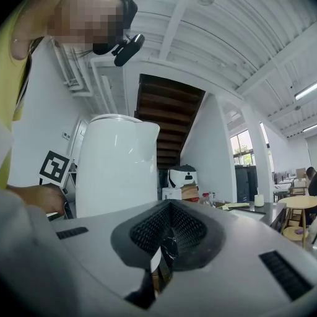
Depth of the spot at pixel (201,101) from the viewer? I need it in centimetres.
161.2 cm
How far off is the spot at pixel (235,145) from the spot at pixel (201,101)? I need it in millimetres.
7273 mm
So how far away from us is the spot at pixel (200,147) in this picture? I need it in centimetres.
186.5 cm
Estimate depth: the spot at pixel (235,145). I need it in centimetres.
624.5 cm
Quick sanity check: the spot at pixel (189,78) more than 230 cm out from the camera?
no
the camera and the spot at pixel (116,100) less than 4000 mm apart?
yes
